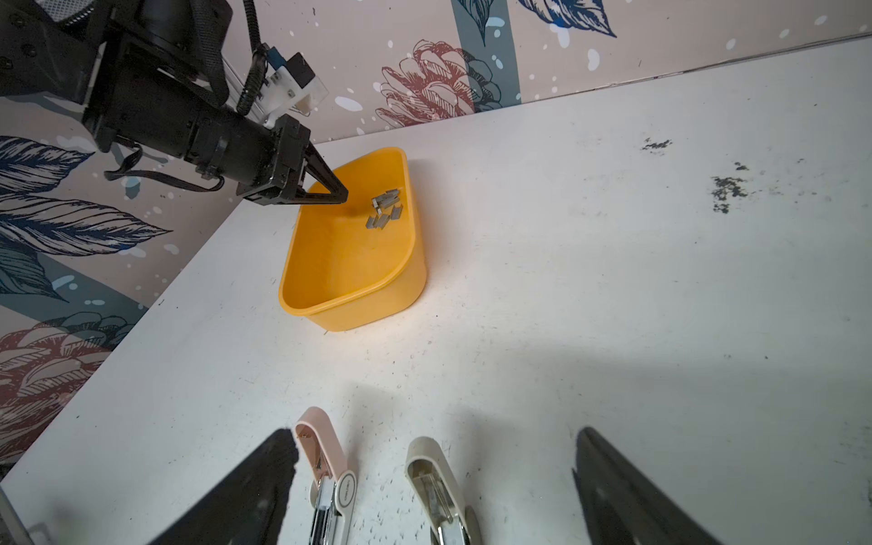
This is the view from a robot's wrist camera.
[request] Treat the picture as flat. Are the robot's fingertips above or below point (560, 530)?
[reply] above
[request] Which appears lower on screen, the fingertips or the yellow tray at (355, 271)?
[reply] the fingertips
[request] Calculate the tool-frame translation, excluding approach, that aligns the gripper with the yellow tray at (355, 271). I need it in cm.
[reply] 10.0 centimeters left, 10.0 centimeters down
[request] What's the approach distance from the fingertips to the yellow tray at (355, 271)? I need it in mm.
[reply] 301 millimeters
